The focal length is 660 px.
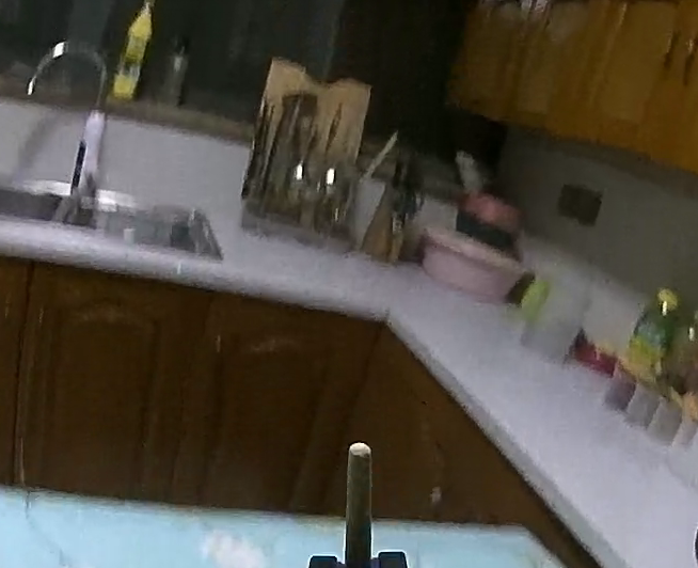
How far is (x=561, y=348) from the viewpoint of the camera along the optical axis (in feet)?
4.447

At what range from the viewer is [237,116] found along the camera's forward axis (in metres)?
1.819

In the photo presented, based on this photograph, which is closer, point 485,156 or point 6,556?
point 6,556

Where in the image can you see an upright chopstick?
[355,517]

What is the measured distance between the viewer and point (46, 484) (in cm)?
126.6

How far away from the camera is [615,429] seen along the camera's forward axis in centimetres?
106.5

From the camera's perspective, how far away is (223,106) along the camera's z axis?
5.845 feet

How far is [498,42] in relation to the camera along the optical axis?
1702mm

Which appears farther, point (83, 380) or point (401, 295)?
point (401, 295)

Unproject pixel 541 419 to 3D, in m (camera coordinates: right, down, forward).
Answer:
(0.306, 0.207, 0.996)

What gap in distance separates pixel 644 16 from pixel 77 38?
1402 mm

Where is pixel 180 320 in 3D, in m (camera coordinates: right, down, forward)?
(-0.324, 0.065, 1.246)

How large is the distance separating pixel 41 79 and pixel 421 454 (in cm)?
130.2

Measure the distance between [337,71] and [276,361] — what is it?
95.1 centimetres

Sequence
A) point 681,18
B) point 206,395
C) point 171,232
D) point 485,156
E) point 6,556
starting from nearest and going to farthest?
point 6,556
point 681,18
point 206,395
point 171,232
point 485,156

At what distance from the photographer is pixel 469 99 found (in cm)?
178.7

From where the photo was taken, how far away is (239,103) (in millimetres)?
1800

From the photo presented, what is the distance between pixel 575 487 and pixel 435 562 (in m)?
0.260
